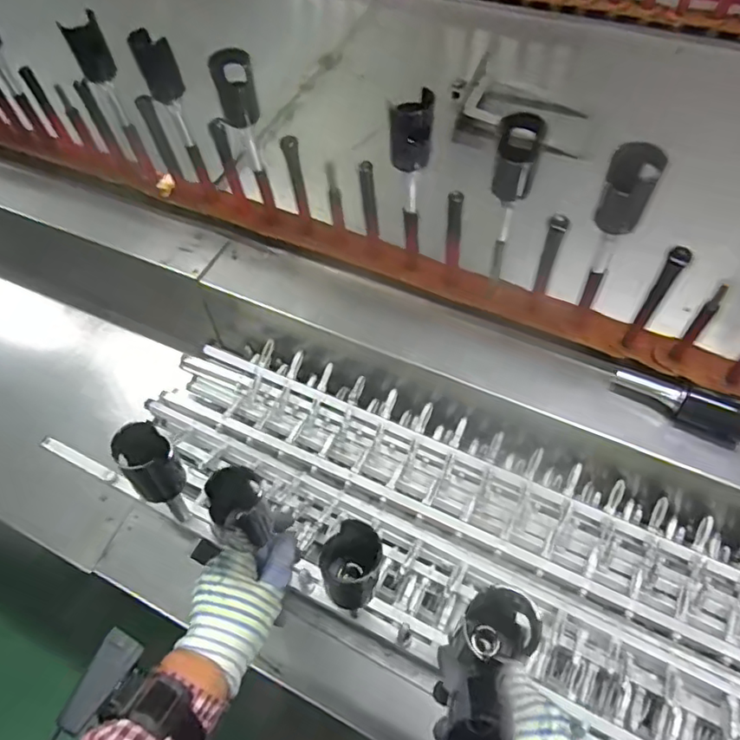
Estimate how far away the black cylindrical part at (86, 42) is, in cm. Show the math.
Edge pixels: (86, 9), (116, 74)
Actual size ~ 8.6 cm
Size in the image = sqrt((116 - 86)**2 + (74 - 9)**2) = 72 px
Focal length ~ 570 px
Distance from the camera = focal length * actual size / size in the image = 570 * 8.6 / 72 = 68.1 cm
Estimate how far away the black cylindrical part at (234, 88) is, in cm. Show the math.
Edge pixels: (226, 48), (246, 128)
Actual size ~ 8.8 cm
Size in the image = sqrt((246 - 226)**2 + (128 - 48)**2) = 82 px
Distance from the camera = focal length * actual size / size in the image = 570 * 8.8 / 82 = 61.2 cm
